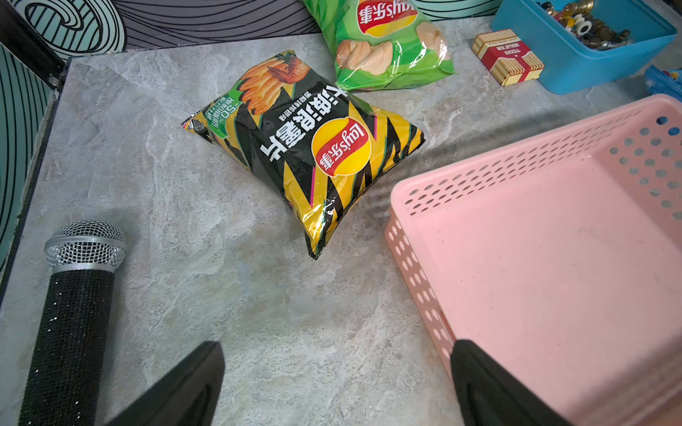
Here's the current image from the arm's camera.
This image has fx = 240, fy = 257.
> Someone wants to drag the black bag near (x=314, y=155) to the microphone. Do they drag it right or left in the picture?
left
> Is the green bag near (x=384, y=44) to the left or right of the microphone in the image?
right
> If the green bag near (x=384, y=44) were pushed to the microphone, would it move closer to the viewer or farther from the viewer?
closer
> If the gripper moves 0.06 metres straight forward, do its fingertips undershoot the position level with the black bag near (x=314, y=155)?
yes
